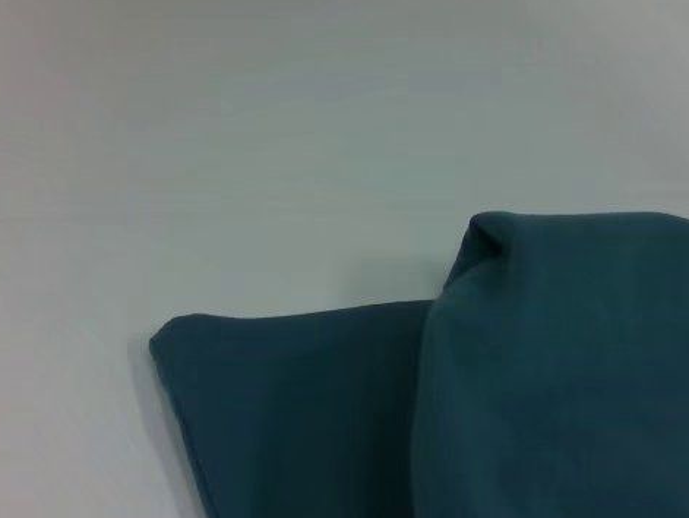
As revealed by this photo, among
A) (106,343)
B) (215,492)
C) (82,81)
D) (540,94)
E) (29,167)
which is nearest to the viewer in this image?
(215,492)

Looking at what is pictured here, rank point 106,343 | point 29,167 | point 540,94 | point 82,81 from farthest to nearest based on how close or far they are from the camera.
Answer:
point 540,94, point 82,81, point 29,167, point 106,343

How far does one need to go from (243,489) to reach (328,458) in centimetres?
3.0

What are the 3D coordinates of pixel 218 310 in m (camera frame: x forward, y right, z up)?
(0.339, -0.048, -0.020)

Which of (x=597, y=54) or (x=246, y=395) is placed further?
(x=597, y=54)

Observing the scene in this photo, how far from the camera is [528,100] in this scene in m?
0.550

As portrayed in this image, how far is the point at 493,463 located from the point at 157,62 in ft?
1.091

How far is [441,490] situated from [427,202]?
189 millimetres

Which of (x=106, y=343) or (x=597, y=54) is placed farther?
(x=597, y=54)

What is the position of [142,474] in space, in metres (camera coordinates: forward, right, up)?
(0.269, -0.062, -0.066)

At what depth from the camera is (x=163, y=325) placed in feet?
1.071

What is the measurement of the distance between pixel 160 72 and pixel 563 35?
1.000ft

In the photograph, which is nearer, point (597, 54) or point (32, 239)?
point (32, 239)

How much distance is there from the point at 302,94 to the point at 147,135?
10.4 centimetres

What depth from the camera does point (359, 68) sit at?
1.814 feet

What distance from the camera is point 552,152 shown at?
496 mm

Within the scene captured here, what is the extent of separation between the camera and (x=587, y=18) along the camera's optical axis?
2.275 feet

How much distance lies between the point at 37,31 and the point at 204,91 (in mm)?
112

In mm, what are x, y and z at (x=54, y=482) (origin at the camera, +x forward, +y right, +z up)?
(261, -86, -67)

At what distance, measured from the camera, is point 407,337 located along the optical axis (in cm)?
34.0

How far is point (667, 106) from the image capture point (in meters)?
0.576

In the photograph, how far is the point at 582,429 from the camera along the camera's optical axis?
0.288 meters

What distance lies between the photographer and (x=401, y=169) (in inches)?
17.90
